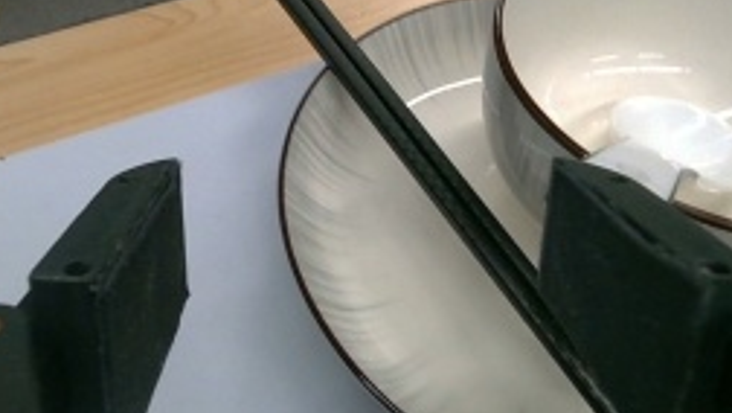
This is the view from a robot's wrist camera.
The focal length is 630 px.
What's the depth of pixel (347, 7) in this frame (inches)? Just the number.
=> 12.5
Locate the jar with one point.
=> Not in this picture
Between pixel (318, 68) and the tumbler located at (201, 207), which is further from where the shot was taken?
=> Tumbler not found
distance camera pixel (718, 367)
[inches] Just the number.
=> 2.8
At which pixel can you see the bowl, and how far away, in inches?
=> (704, 97), 8.1 inches
